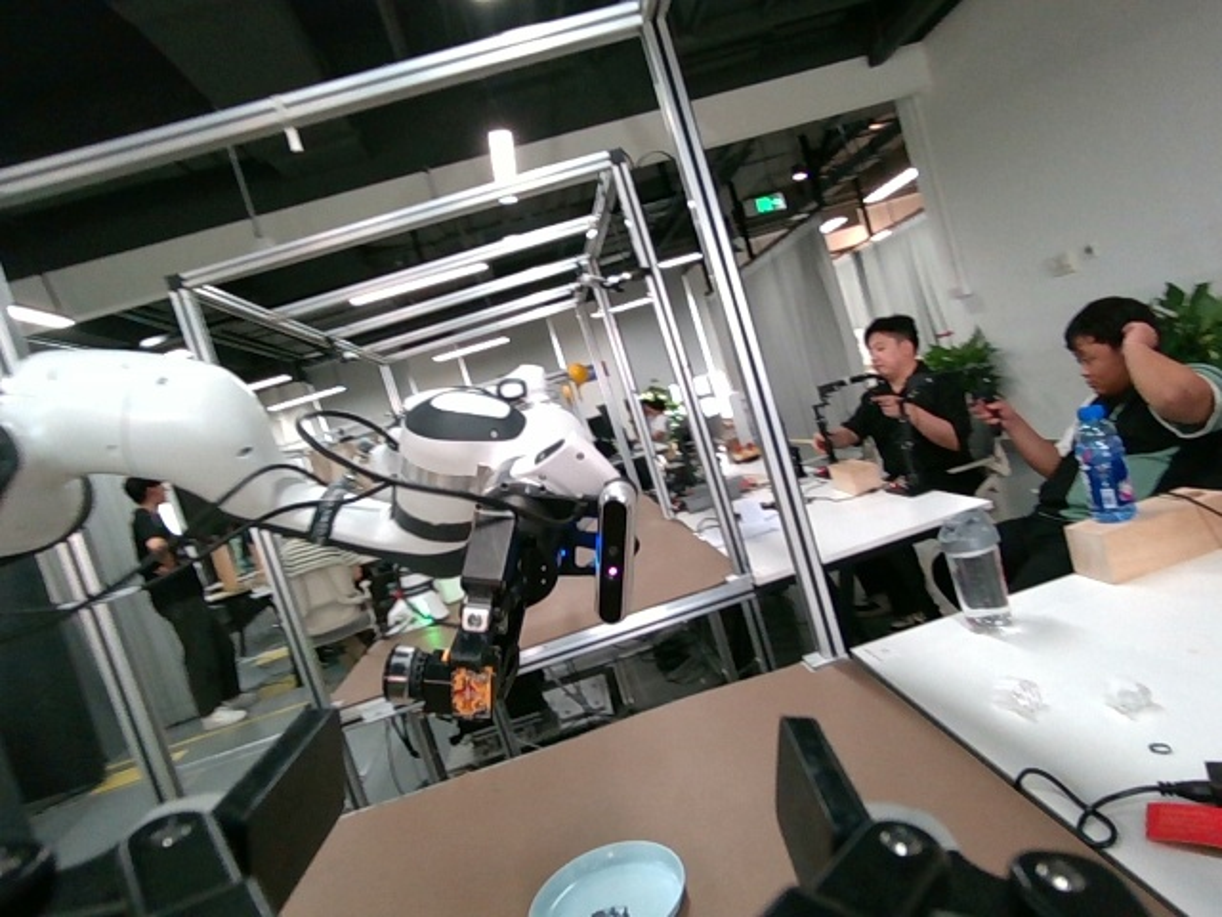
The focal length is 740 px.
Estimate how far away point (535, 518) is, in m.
0.62
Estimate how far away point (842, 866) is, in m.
0.10
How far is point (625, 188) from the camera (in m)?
1.92
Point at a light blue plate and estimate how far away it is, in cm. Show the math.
Location: (638, 877)
Endpoints: (548, 878), (684, 878)
Size in the image = 684 - 548 = 136 px
Physical size ≈ 16.1 cm
Depth = focal length · physical size / size in the image = 740 · 16.1 / 136 = 87.6 cm
